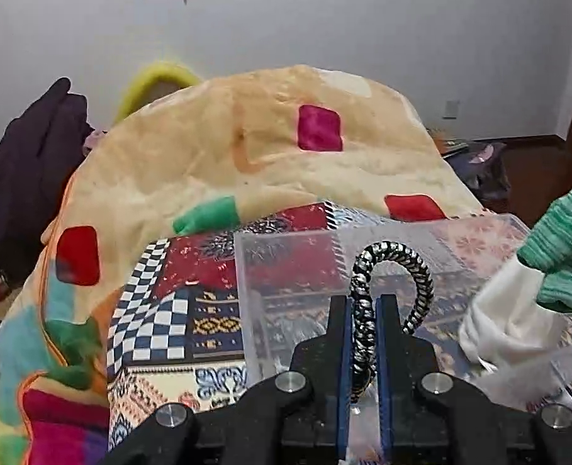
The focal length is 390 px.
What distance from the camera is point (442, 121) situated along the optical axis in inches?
67.28

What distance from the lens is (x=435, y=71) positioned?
153.9 centimetres

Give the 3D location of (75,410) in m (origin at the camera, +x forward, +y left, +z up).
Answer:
(0.360, 0.250, -0.200)

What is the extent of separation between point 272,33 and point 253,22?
86 mm

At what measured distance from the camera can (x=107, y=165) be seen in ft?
2.113

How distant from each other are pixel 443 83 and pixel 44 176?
163.3 cm

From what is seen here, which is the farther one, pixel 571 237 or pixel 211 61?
pixel 211 61

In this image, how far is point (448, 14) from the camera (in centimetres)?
137.6

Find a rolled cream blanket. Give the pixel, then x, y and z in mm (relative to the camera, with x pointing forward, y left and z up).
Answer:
(265,142), at (652, 38, 153)

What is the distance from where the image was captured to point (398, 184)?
622mm

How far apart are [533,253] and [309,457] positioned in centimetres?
13.4

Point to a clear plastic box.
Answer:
[289,282]

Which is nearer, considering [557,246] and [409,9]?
[557,246]

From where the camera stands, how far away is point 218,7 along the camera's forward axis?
4.008 feet

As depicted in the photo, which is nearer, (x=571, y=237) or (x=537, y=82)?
(x=571, y=237)

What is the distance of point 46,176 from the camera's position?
622mm

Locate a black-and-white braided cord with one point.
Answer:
(364,309)

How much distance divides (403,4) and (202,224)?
1.347m

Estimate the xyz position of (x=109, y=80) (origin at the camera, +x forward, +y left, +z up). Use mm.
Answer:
(1289, 699, 550)

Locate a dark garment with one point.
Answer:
(33,168)

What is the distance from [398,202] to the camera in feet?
1.894
